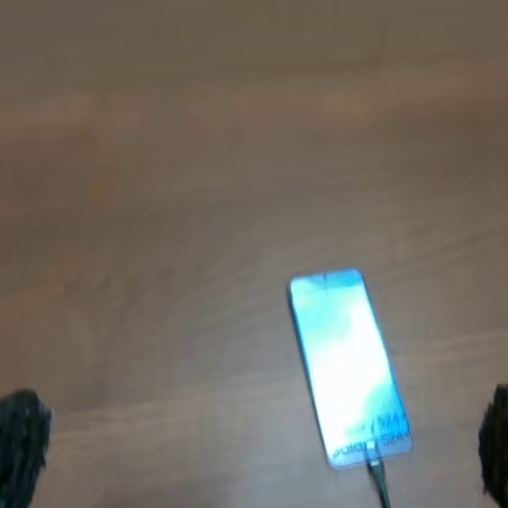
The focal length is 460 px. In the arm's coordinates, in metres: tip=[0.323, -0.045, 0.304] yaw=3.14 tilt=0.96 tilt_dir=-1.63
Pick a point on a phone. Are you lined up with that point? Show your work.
Phone: at (360, 409)
Spot straight below the gripper: (237, 481)
Offset right in the picture ≈ 0.103 m
Offset up in the picture ≈ 0.056 m
Picture right, in the arm's axes = (cos(yaw), sin(yaw)) = (cos(3.14), sin(3.14)) = (-1.000, 0.002)
Picture up, in the arm's axes = (-sin(yaw), cos(yaw)) = (-0.002, -1.000)
Move = offset right * picture right + offset up * picture up = 0.103 * (-1.000, 0.002) + 0.056 * (-0.002, -1.000) = (-0.103, -0.056) m
New position = tip + move = (0.323, -0.045) + (-0.103, -0.056) = (0.220, -0.101) m
Distance to move = sqrt((-0.103)^2 + (-0.056)^2) = 0.117 m
Lined up (within 0.02 m)? 0.117 >= 0.02, so no
